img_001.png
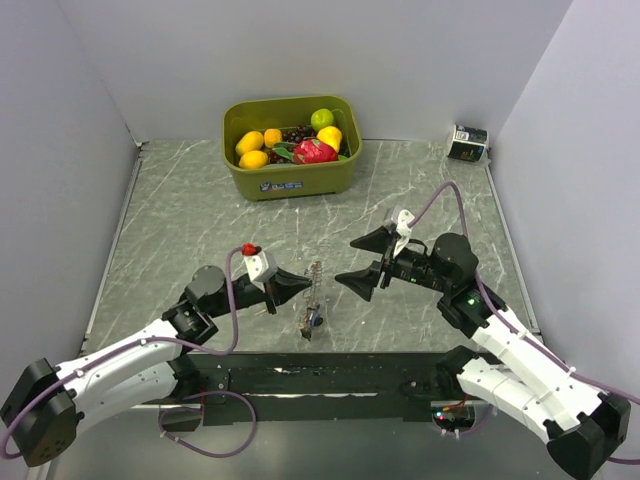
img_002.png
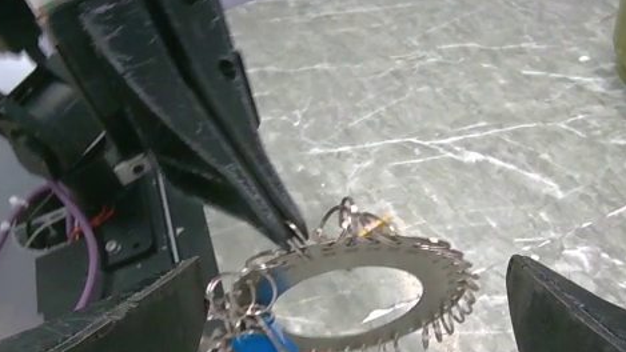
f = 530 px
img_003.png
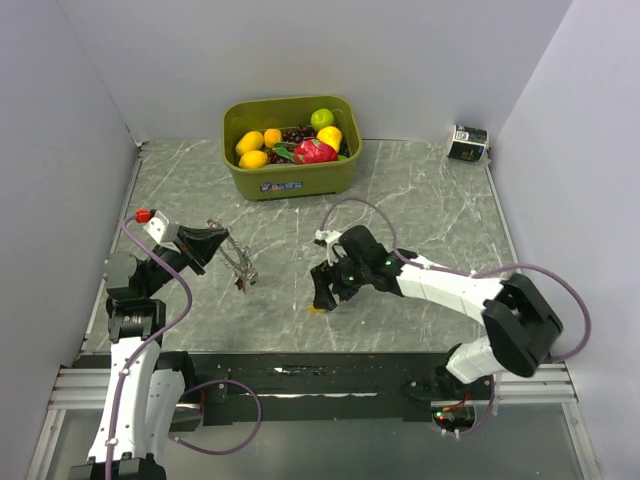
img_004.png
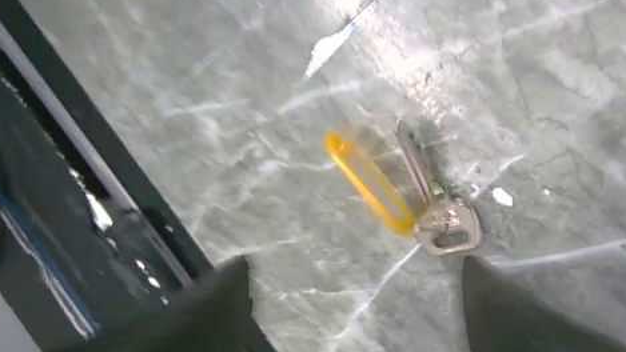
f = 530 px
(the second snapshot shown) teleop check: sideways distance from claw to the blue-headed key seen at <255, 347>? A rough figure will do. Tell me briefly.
I'd say 5 centimetres to the left.
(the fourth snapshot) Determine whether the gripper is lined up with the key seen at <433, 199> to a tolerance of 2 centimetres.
No
